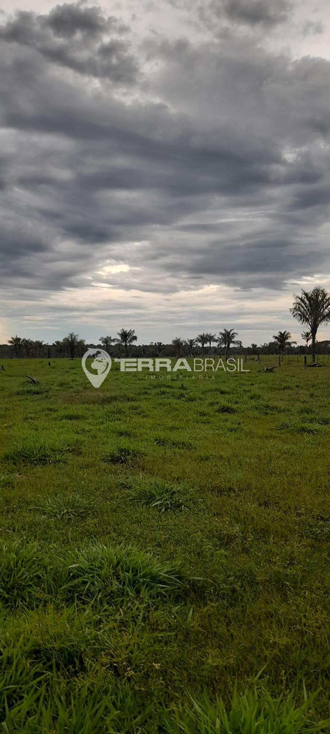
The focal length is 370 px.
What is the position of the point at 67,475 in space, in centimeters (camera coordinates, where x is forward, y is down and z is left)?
(796, 236, 209)

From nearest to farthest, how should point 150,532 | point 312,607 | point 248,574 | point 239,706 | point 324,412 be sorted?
1. point 239,706
2. point 312,607
3. point 248,574
4. point 150,532
5. point 324,412

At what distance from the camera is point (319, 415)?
1353 cm

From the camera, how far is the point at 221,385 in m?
22.5

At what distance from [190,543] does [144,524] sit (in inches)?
35.5

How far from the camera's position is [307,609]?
12.1 ft

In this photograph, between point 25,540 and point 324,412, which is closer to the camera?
point 25,540

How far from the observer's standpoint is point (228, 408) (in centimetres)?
1556

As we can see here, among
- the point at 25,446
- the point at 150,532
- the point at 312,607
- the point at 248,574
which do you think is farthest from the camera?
the point at 25,446

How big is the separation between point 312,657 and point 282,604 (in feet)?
2.14

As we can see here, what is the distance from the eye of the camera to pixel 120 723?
8.74 feet

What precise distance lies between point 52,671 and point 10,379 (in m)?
27.7

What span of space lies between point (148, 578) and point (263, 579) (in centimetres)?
133

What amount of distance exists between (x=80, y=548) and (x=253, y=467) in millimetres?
4488

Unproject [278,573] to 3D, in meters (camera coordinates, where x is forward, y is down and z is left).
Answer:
(4.36, 2.44, -1.34)

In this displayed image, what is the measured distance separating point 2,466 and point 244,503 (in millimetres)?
5571

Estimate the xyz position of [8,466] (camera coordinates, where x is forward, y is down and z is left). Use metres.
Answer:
(8.53, 2.31, 3.62)

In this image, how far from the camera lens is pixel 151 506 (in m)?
6.30

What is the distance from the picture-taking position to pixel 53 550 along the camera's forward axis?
4813 mm

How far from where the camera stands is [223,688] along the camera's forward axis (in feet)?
9.39

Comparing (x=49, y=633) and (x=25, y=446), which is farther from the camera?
(x=25, y=446)

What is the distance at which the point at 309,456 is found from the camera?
8905mm

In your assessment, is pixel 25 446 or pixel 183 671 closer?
pixel 183 671
